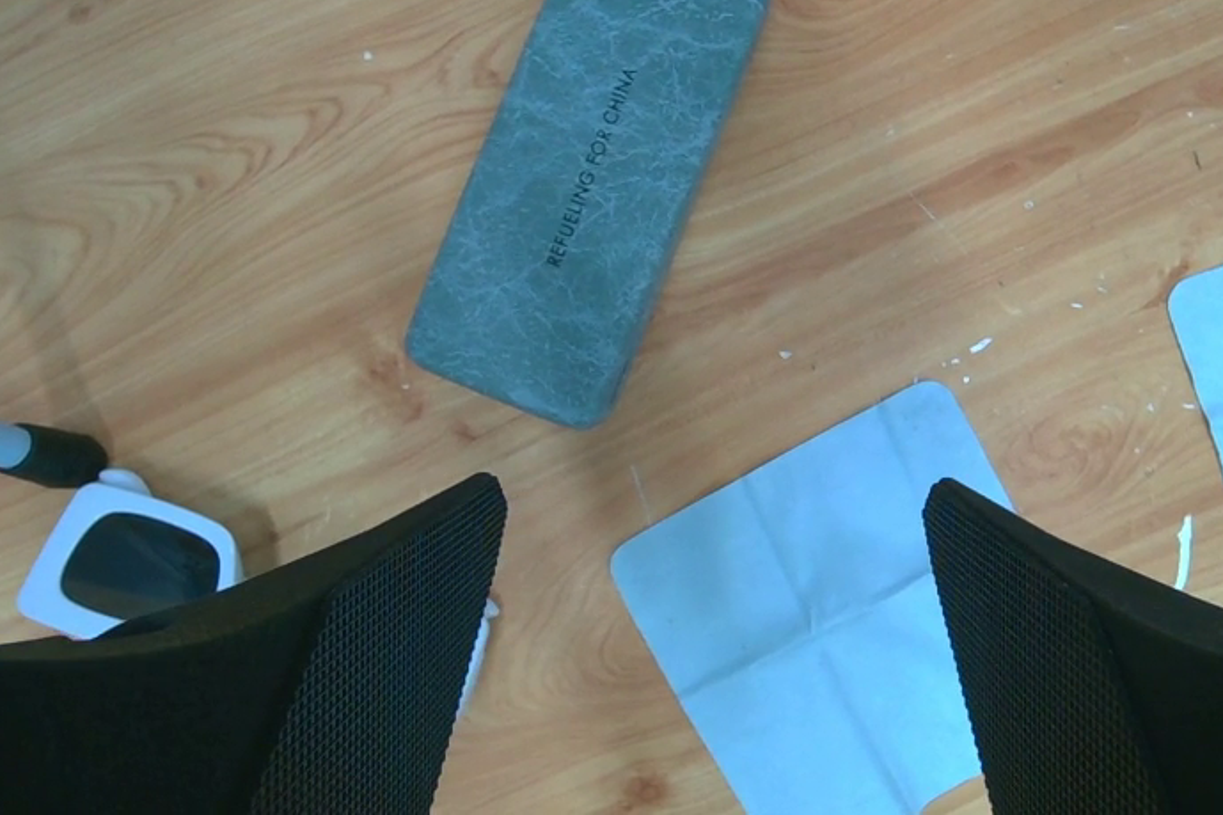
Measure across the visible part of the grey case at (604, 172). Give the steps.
Actual size ~ 6.6 cm
Edge pixels: (491, 127), (687, 206)
Size in the image = sqrt((687 - 491)**2 + (206 - 127)**2) = 211 px
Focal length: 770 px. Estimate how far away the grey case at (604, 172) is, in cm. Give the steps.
Distance = focal length * actual size / size in the image = 770 * 6.6 / 211 = 24.1 cm
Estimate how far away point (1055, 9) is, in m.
0.28
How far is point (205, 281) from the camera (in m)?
0.27
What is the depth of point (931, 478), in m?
0.27
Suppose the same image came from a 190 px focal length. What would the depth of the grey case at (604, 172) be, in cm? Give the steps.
Distance = focal length * actual size / size in the image = 190 * 6.6 / 211 = 5.9 cm
